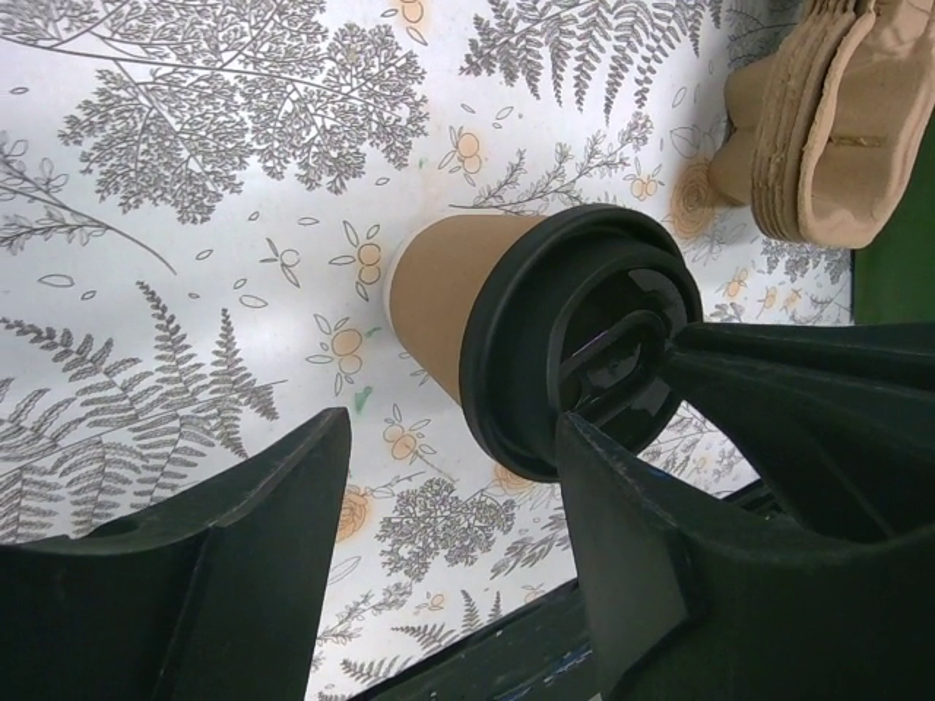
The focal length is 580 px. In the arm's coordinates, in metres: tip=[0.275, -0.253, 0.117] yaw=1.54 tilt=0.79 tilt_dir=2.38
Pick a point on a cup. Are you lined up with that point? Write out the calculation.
Cup: at (439, 307)
Spot straight below the gripper: (316, 336)
Error right in the picture ≈ 0.020 m
Error up in the picture ≈ 0.022 m
Picture right, in the arm's axes = (cos(yaw), sin(yaw)) = (cos(1.54), sin(1.54)) = (0.031, 1.000)
Picture up, in the arm's axes = (-sin(yaw), cos(yaw)) = (-1.000, 0.031)
Move = error right × picture right + error up × picture up = 0.020 × (0.031, 1.000) + 0.022 × (-1.000, 0.031) = (-0.021, 0.021) m
New position = tip + move = (0.275, -0.253) + (-0.021, 0.021) = (0.254, -0.232) m
Length of the move = √((-0.021)² + 0.021²) = 0.030 m
Lined up (within 0.02 m)? 0.030 ≥ 0.02, so no
